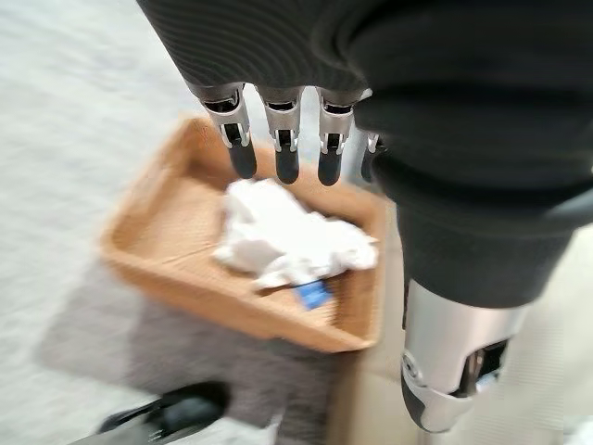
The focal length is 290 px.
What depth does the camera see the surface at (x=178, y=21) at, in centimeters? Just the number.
6.4
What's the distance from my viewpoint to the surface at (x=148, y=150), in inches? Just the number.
25.4
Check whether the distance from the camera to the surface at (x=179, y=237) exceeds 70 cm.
no
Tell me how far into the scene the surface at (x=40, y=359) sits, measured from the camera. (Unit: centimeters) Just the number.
42.9
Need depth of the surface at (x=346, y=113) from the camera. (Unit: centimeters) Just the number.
13.5
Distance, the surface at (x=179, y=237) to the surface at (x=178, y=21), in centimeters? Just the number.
44.8
